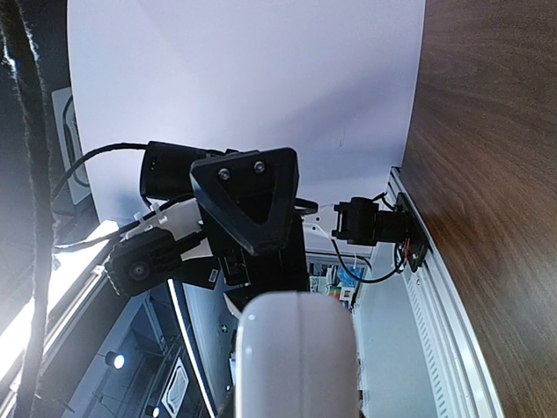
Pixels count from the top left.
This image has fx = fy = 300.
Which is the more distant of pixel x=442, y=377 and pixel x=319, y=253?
pixel x=319, y=253

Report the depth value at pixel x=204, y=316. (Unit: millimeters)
roughly 5033 mm

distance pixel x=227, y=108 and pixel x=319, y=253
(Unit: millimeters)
roughly 476 mm

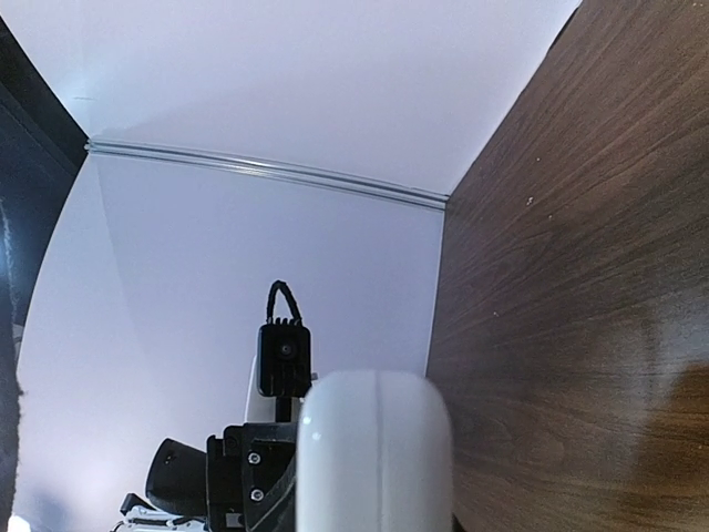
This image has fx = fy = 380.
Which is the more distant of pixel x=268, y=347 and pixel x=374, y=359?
pixel x=374, y=359

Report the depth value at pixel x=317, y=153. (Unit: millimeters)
roughly 763 mm

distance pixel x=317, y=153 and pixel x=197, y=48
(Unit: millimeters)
roughly 335 mm

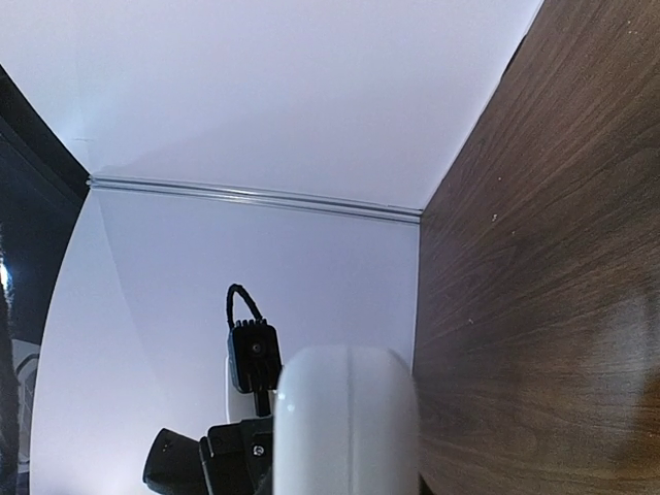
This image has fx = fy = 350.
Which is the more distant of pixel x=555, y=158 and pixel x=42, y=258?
pixel x=42, y=258

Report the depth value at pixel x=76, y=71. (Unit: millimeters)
roughly 477 mm

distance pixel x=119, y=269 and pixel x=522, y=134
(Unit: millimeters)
roughly 899 mm

